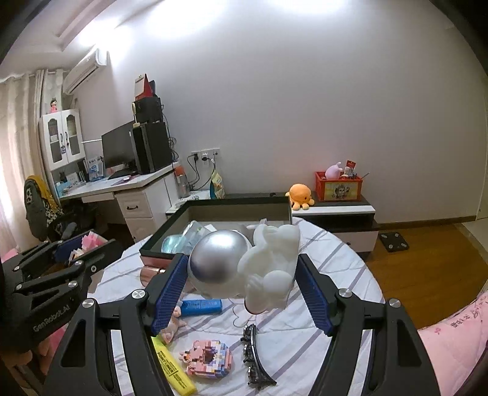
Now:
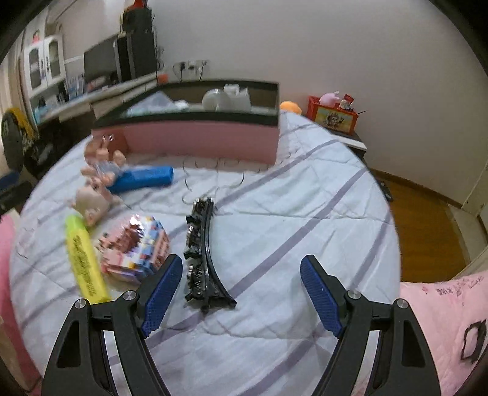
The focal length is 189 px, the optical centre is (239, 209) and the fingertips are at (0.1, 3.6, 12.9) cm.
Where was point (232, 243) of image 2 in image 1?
[270, 350]
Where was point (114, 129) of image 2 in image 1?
[162, 261]
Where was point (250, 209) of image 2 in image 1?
[280, 327]
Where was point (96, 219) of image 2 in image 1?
[171, 338]
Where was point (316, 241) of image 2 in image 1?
[323, 341]
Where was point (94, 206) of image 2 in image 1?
[169, 330]
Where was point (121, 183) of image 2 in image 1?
[183, 311]
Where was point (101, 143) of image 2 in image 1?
[155, 272]
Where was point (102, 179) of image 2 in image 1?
[173, 313]
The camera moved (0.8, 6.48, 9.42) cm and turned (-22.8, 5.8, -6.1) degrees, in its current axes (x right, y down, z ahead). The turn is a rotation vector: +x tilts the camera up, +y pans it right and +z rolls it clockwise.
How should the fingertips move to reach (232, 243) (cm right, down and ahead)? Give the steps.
Same point in image 1: (270, 350)
Lens distortion: too large to triangulate
Depth by eye ≈ 13.8 cm
Right of the camera = (x - centre x) × depth / focal length = (232 - 239) × 13.8 / 189 = -0.5 cm
Down from the camera = (y - centre y) × depth / focal length = (243 - 209) × 13.8 / 189 = 2.5 cm
Offset = (right, down, depth) - fingertips = (-0.5, 2.5, 13.8) - (0.1, 3.6, 12.9) = (-0.6, -1.1, 0.9) cm
Between the fingers? maybe
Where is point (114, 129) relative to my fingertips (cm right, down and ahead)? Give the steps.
Same point in image 1: (162, 261)
Lens distortion: too large to triangulate
Depth by eye ≈ 20.3 cm
Right of the camera ≈ -17.5 cm
Down from the camera ≈ -11.1 cm
Offset = (right, down, depth) - fingertips = (-17.5, -11.1, 20.3) - (0.1, 3.6, 12.9) = (-17.6, -14.7, 7.4) cm
Between the fingers? no
